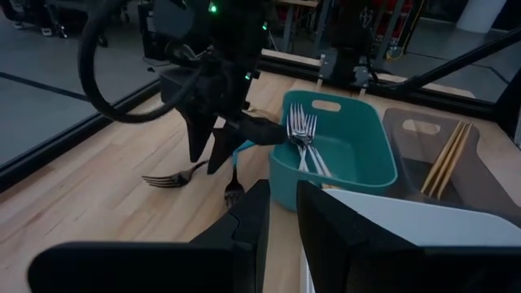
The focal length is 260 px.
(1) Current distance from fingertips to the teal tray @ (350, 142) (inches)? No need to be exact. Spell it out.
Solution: fifteen inches
